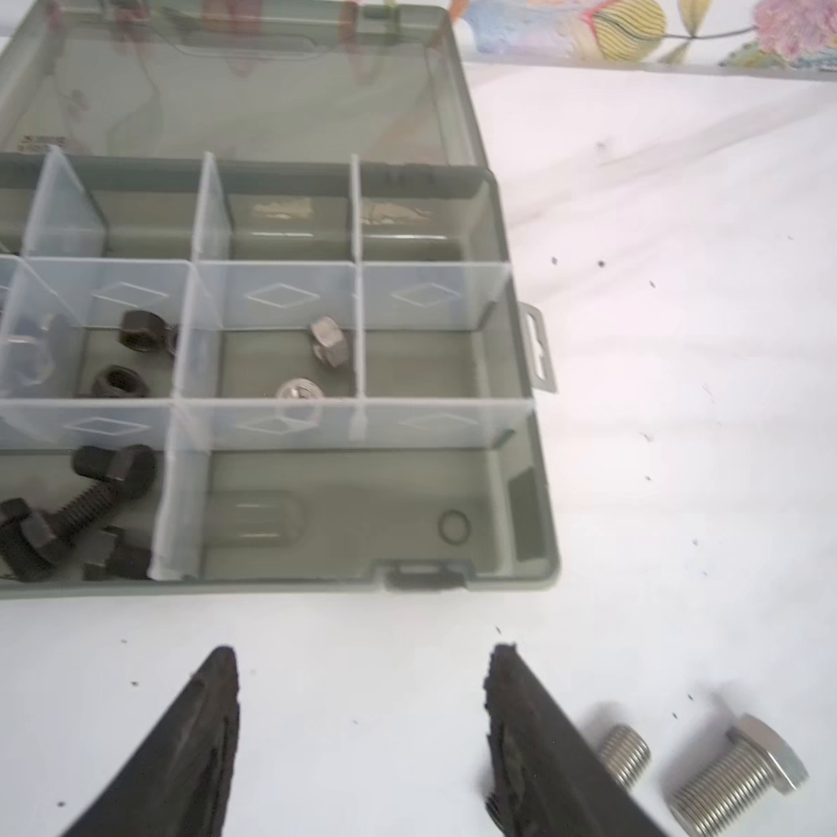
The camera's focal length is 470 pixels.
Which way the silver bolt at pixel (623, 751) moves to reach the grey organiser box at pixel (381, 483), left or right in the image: left.
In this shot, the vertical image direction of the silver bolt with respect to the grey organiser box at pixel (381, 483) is down.
